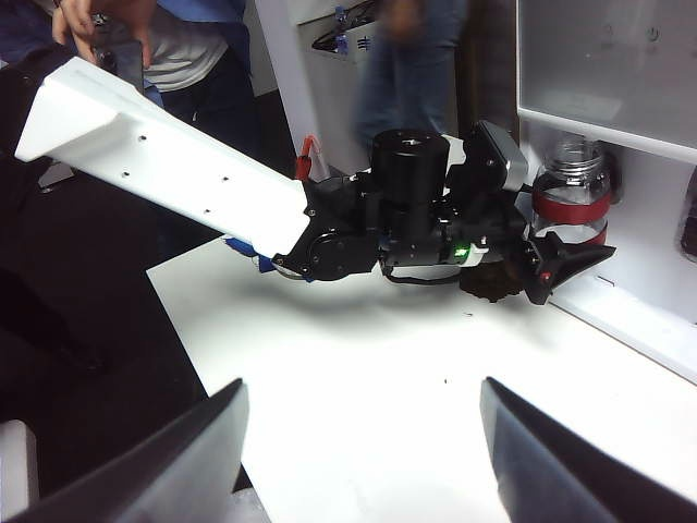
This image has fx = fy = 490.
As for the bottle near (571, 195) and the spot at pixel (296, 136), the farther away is the spot at pixel (296, 136).
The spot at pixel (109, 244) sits 2441 millimetres from the camera.
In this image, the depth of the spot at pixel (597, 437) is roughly 422 millimetres.
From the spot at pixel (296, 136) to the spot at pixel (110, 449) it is 1634 millimetres.
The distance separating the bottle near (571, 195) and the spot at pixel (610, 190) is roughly 38 millimetres.
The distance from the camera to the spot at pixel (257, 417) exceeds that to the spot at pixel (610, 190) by 71 millimetres.
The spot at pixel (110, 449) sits 1437 millimetres from the camera.
